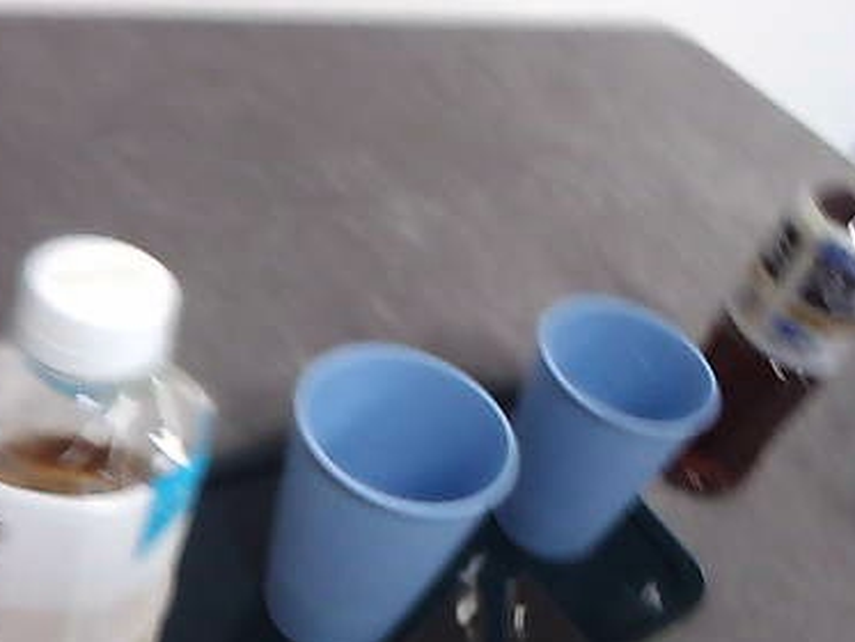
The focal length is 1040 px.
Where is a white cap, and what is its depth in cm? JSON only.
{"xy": [99, 303], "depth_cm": 22.7}
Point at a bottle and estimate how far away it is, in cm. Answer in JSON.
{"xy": [63, 429], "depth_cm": 23.9}
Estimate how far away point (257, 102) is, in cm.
73.7
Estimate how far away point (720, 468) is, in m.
0.571
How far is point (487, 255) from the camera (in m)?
0.693
